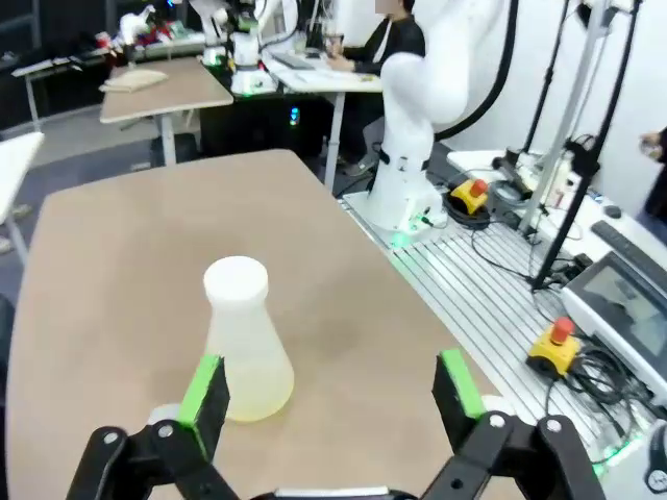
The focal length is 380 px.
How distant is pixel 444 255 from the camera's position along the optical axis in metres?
0.858

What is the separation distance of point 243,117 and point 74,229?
1.471m

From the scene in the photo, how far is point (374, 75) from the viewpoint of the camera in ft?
6.831

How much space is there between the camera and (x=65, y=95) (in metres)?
3.254

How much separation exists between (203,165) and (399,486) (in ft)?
2.382

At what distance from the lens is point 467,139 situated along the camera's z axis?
3.075 metres

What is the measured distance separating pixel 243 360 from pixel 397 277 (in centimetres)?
31.8

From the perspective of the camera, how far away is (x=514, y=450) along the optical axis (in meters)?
0.095

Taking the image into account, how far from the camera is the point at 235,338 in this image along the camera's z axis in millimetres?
299

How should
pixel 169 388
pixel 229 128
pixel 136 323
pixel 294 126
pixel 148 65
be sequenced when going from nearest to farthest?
pixel 169 388
pixel 136 323
pixel 229 128
pixel 148 65
pixel 294 126

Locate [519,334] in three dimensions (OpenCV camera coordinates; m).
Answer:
(0.378, 0.158, 0.685)

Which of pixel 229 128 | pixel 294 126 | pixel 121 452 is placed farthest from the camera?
pixel 294 126

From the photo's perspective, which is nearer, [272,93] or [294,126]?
[272,93]

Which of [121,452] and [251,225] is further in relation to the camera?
[251,225]

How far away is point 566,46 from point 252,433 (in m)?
2.857

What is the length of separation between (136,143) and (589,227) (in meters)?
3.242

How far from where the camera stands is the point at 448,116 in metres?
0.669

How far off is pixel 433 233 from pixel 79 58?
389.7 cm

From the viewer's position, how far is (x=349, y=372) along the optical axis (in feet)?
1.425

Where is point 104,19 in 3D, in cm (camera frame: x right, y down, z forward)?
(-267.1, -279.2, 321.4)

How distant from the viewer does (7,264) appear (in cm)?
161.6

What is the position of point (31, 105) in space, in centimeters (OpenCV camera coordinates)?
(-325.3, -163.7, 290.6)
